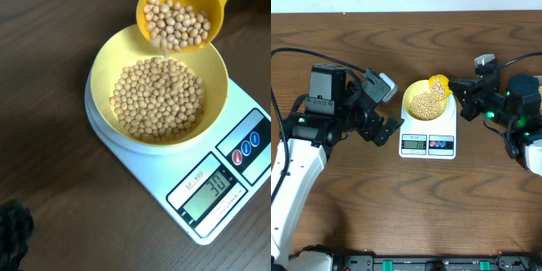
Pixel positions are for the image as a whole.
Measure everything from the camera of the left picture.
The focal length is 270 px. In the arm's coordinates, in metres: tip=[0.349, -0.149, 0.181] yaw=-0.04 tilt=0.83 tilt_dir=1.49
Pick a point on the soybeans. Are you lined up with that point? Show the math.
Soybeans: at (156, 98)
Spot straight below the gripper: (148, 224)
Gap right in the picture ≈ 0.005 m
Gap up in the picture ≈ 0.122 m
Picture right, in the arm's axes = (cos(yaw), sin(yaw)) = (cos(-0.04), sin(-0.04)) = (0.999, -0.040)
Picture up, in the arm's axes = (-sin(yaw), cos(yaw)) = (0.040, 0.999)
Move = gap right * picture right + gap up * picture up = 0.005 * (0.999, -0.040) + 0.122 * (0.040, 0.999) = (0.010, 0.122) m
Goal = tip + move = (0.349, -0.149) + (0.010, 0.122) = (0.359, -0.027) m
Distance to move = sqrt(0.010^2 + 0.122^2) = 0.122 m
Lined up (within 0.02 m)? 0.122 >= 0.02, so no
